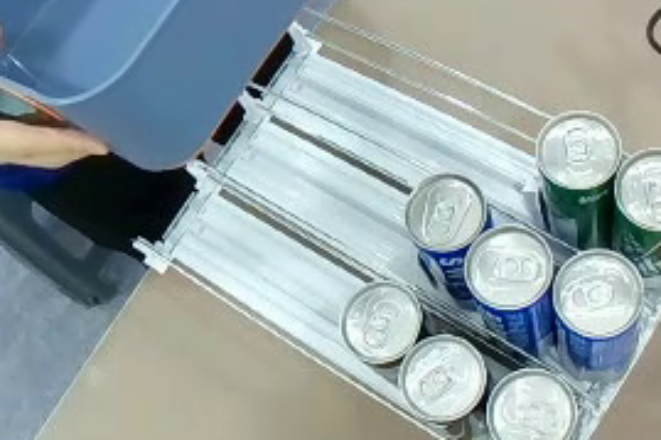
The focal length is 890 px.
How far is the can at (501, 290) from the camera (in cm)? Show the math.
Physical size: about 4.6 cm
Edges: (470, 290), (549, 290)
Size in pixels = 549 - 470 = 79 px
Distance = focal length * physical size / size in pixels = 890 * 4.6 / 79 = 51.8 cm
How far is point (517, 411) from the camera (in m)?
0.48
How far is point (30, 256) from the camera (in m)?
1.63
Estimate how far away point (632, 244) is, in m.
0.51
